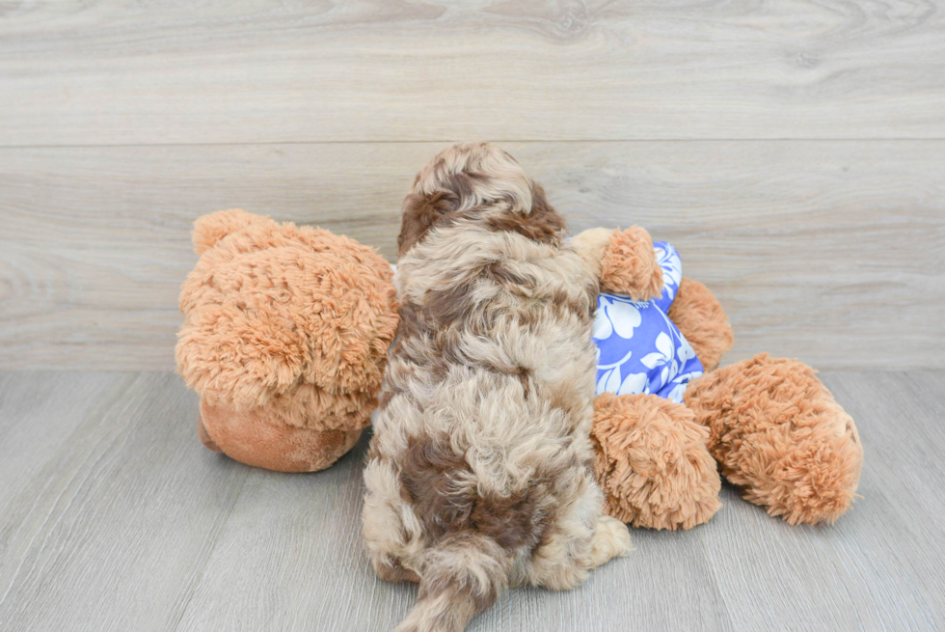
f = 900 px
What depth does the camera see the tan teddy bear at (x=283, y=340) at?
In camera coordinates, the tan teddy bear at (x=283, y=340) has a depth of 0.511 m.
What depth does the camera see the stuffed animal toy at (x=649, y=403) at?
In camera coordinates, the stuffed animal toy at (x=649, y=403) has a depth of 0.523 m.
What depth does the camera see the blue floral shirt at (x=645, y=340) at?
In camera coordinates, the blue floral shirt at (x=645, y=340) has a depth of 0.557 m.
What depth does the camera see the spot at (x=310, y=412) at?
In camera coordinates, the spot at (x=310, y=412) has a depth of 0.541 m.
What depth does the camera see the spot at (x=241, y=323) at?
In camera coordinates, the spot at (x=241, y=323) has a depth of 0.507 m.
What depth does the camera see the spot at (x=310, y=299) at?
In camera coordinates, the spot at (x=310, y=299) has a depth of 0.525 m.
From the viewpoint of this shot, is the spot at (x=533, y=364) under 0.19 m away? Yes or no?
No.
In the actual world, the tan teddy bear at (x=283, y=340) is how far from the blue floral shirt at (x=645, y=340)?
Between the tan teddy bear at (x=283, y=340) and the blue floral shirt at (x=645, y=340), the distance is 0.219 m.
